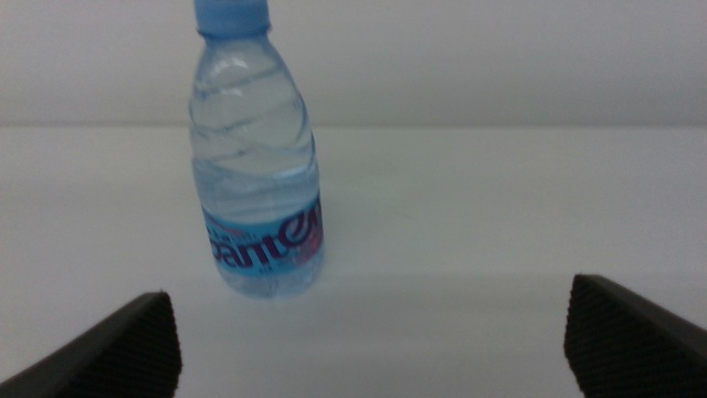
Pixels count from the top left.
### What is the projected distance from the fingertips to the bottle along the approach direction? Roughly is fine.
125 millimeters.

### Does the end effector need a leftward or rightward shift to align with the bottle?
Left.

